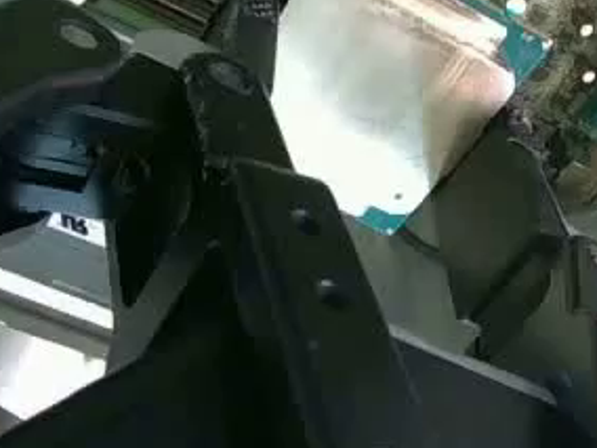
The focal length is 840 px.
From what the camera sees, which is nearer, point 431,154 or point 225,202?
point 225,202

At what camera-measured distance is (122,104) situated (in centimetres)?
10.1

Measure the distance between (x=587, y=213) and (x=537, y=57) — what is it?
19.4 cm

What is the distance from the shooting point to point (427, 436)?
2.74 inches

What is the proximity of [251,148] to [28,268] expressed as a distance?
0.466 ft

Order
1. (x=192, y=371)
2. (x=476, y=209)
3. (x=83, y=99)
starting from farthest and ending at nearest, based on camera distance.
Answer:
1. (x=476, y=209)
2. (x=83, y=99)
3. (x=192, y=371)

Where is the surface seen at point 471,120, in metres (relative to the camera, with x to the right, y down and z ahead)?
(0.031, -0.018, 0.147)

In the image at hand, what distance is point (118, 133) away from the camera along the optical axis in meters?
0.10

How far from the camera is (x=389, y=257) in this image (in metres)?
0.32

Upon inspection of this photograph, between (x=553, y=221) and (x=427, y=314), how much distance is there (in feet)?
0.61

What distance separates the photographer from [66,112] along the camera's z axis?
0.311ft

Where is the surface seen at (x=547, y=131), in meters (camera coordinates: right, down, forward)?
(0.108, -0.040, 0.359)

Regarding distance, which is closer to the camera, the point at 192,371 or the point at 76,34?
the point at 192,371

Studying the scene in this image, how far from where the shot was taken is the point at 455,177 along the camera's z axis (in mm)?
152

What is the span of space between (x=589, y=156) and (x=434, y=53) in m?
0.23

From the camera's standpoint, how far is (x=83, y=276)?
0.23 meters

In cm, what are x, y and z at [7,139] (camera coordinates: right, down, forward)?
(-3.3, -1.0, 9.6)

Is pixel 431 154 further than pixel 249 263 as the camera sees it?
Yes

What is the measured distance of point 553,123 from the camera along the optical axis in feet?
1.17

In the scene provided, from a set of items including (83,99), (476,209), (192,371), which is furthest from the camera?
(476,209)

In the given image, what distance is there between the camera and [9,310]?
8.86 inches

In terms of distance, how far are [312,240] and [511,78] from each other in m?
0.07

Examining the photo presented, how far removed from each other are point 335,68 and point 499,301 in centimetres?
4.7
